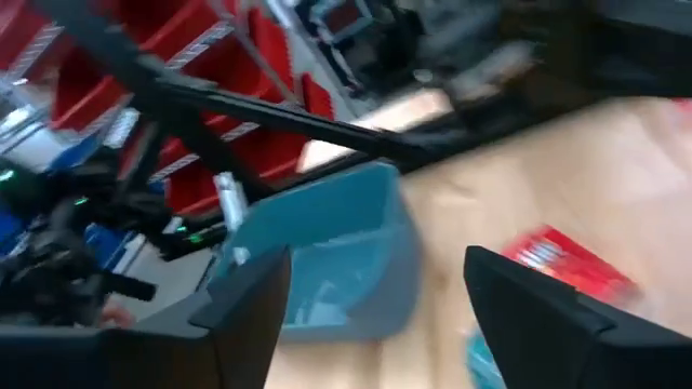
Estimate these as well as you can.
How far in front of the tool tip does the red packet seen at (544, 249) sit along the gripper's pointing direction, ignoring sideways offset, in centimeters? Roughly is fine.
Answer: About 13 cm
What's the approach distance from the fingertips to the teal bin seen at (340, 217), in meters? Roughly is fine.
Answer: About 0.25 m
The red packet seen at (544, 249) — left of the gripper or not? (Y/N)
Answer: N
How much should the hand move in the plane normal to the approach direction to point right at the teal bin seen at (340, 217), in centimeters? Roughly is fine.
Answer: 2 cm left / 10 cm down
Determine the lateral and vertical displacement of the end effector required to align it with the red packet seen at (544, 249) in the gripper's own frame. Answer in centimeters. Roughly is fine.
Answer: 13 cm right / 7 cm down
